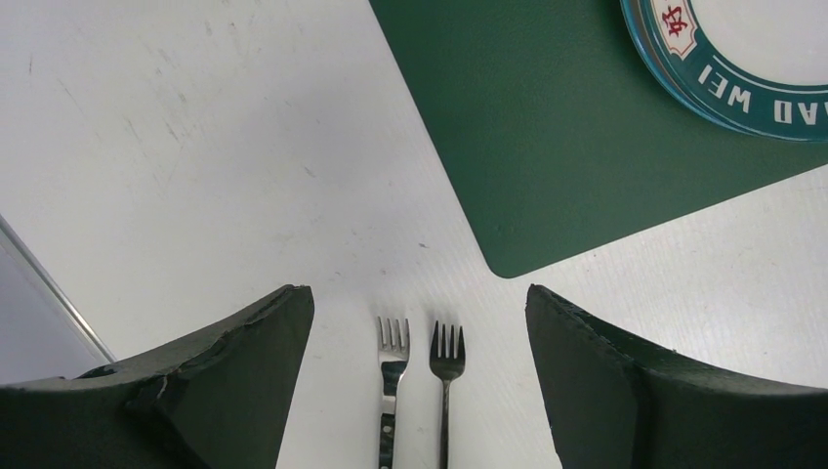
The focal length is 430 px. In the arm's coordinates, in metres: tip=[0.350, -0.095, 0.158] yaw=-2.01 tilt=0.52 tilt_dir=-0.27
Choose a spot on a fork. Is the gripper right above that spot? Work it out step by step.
Fork: at (446, 361)
Going straight down, the gripper lands at: (439, 190)
Gap right in the picture ≈ 0.008 m
Gap up in the picture ≈ -0.131 m
Picture right, in the arm's axes = (cos(yaw), sin(yaw)) = (cos(-2.01), sin(-2.01)) = (-0.425, -0.905)
Picture up, in the arm's axes = (-sin(yaw), cos(yaw)) = (0.905, -0.425)
Move = gap right × picture right + gap up × picture up = 0.008 × (-0.425, -0.905) + (-0.131) × (0.905, -0.425) = (-0.122, 0.048) m
Target = tip + move = (0.350, -0.095) + (-0.122, 0.048) = (0.228, -0.047) m
Length of the move = √((-0.122)² + 0.048²) = 0.131 m
Lined up (within 0.02 m)? 0.131 ≥ 0.02, so no
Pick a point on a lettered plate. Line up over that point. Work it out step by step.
Lettered plate: at (740, 49)
Going straight down, the gripper lands at: (439, 190)
Gap right in the picture ≈ 0.157 m
Gap up in the picture ≈ 0.085 m
Picture right, in the arm's axes = (cos(yaw), sin(yaw)) = (cos(-2.01), sin(-2.01)) = (-0.425, -0.905)
Picture up, in the arm's axes = (-sin(yaw), cos(yaw)) = (0.905, -0.425)
Move = gap right × picture right + gap up × picture up = 0.157 × (-0.425, -0.905) + 0.085 × (0.905, -0.425) = (0.010, -0.178) m
Target = tip + move = (0.350, -0.095) + (0.010, -0.178) = (0.360, -0.273) m
Length of the move = √(0.010² + (-0.178)²) = 0.178 m
Lined up already (within 0.02 m)? 0.178 ≥ 0.02, so no
